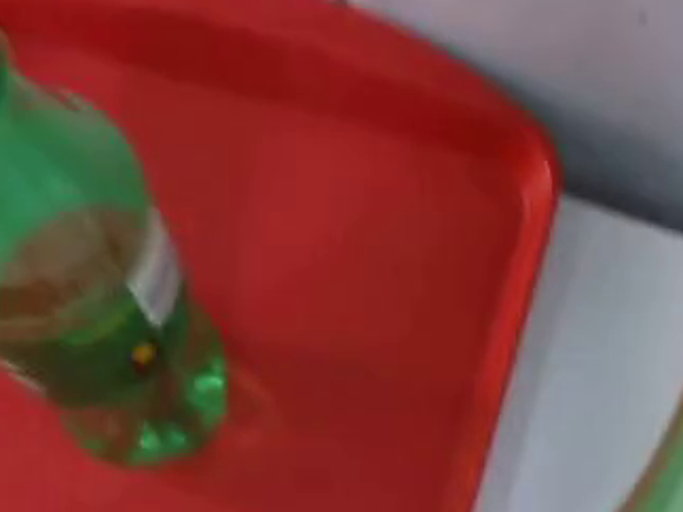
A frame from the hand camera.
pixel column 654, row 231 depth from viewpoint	0.50 m
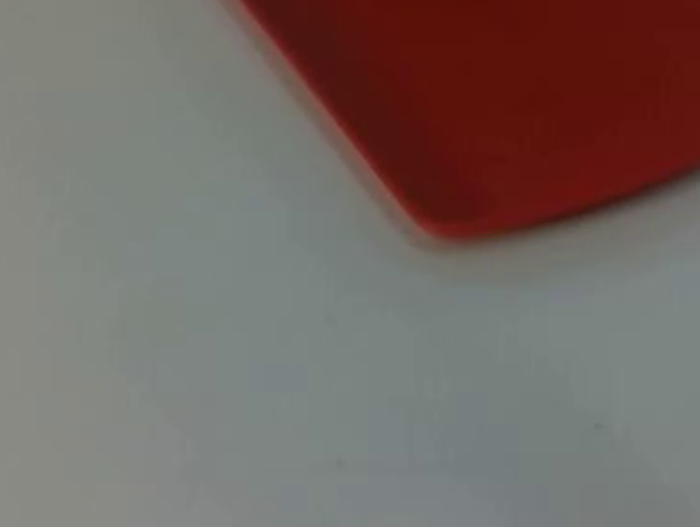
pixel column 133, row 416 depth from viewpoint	0.48 m
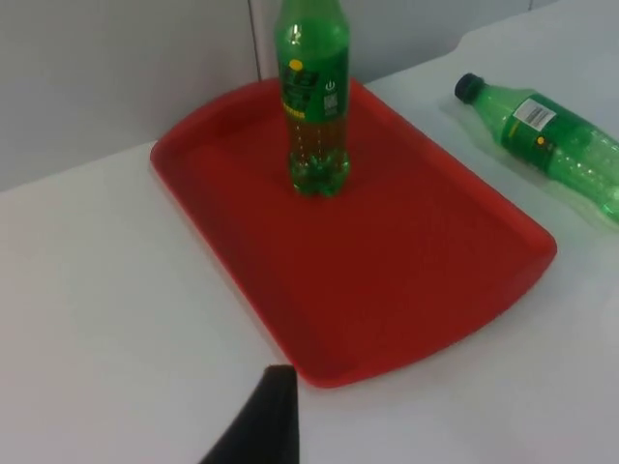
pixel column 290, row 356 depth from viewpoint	0.45 m
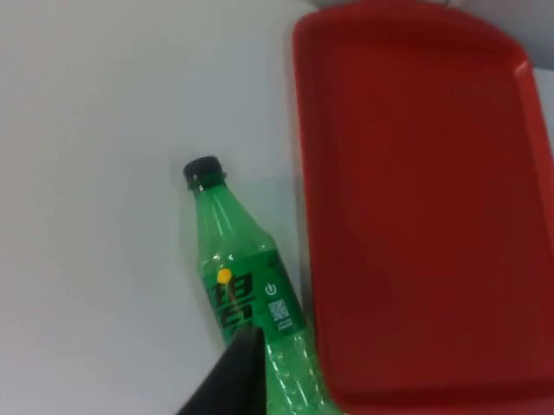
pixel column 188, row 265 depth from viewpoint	0.41 m
